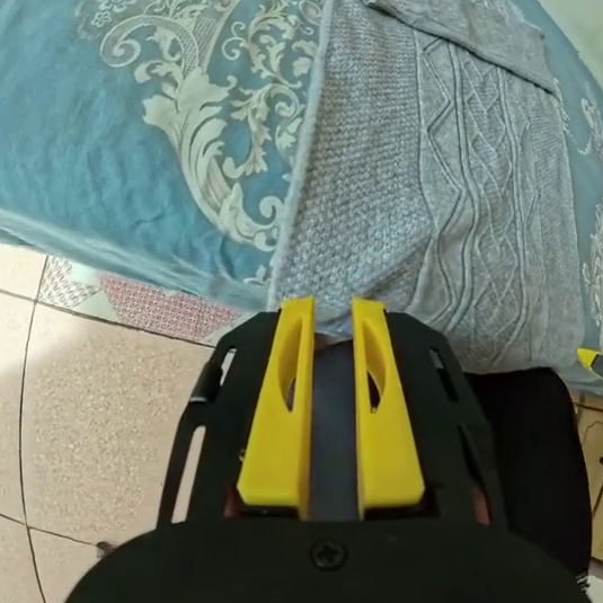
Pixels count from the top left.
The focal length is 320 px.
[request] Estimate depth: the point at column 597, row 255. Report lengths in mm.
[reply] The estimated depth of the point at column 597, row 255 from the camera is 695 mm.
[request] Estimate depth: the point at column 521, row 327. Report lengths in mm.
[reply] The estimated depth of the point at column 521, row 327 from the camera is 468 mm.
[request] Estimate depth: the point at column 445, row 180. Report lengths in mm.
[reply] The estimated depth of the point at column 445, row 180 from the camera is 405 mm.
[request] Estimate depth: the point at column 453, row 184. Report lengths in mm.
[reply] The estimated depth of the point at column 453, row 184 from the camera is 408 mm.
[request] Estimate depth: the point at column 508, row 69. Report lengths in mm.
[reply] The estimated depth of the point at column 508, row 69 from the camera is 526 mm.
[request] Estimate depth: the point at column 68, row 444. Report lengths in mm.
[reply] The estimated depth of the point at column 68, row 444 from the camera is 913 mm.
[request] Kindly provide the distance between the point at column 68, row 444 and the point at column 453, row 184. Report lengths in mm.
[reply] Straight-line distance, the point at column 68, row 444 to the point at column 453, row 184: 1378 mm.
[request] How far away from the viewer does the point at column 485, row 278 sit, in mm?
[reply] From the lens, the point at column 485, row 278 is about 435 mm away.
